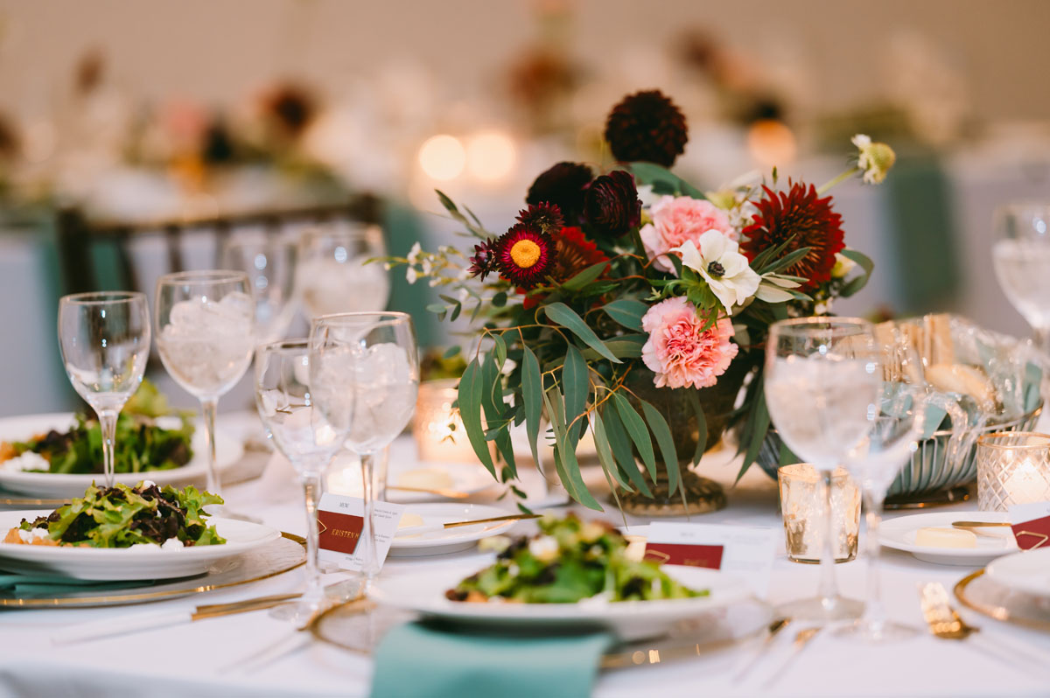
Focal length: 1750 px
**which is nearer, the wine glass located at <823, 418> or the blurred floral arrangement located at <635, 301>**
wine glass

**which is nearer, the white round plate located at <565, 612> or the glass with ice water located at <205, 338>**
white round plate

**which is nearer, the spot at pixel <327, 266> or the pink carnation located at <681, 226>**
pink carnation located at <681, 226>

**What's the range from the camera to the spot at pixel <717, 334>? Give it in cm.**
134.2

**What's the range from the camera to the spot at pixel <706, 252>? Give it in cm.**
133.0

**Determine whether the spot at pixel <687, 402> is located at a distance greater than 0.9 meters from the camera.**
yes

